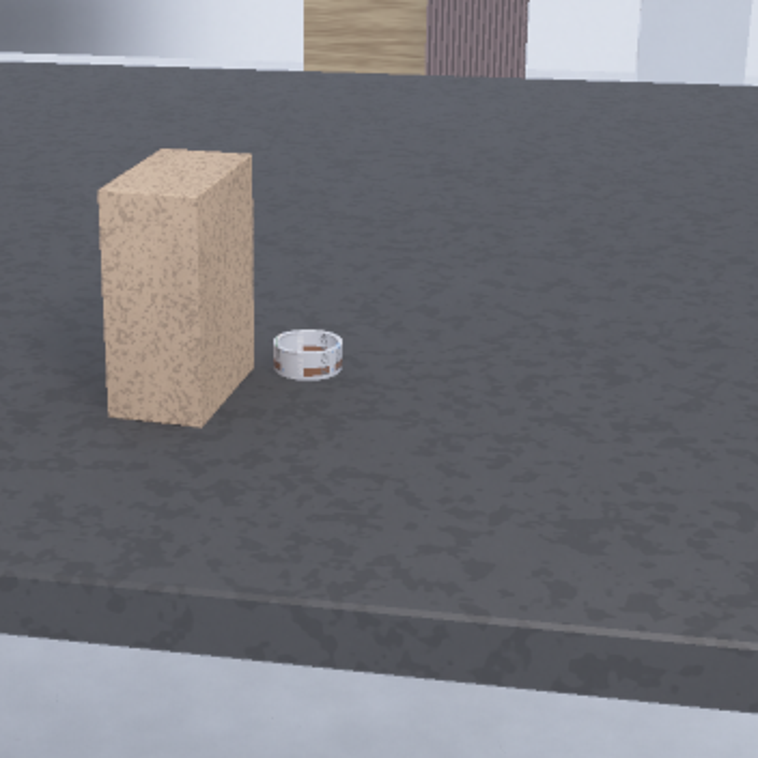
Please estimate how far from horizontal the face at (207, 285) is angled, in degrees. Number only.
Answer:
90
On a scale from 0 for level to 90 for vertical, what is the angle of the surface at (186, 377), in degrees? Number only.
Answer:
90
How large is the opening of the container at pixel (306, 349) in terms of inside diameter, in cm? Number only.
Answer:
3
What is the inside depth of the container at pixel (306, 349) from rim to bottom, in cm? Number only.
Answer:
1
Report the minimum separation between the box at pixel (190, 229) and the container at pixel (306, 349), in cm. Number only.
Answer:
1
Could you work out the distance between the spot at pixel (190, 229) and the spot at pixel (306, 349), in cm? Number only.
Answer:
14
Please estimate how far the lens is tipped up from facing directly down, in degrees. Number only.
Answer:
69
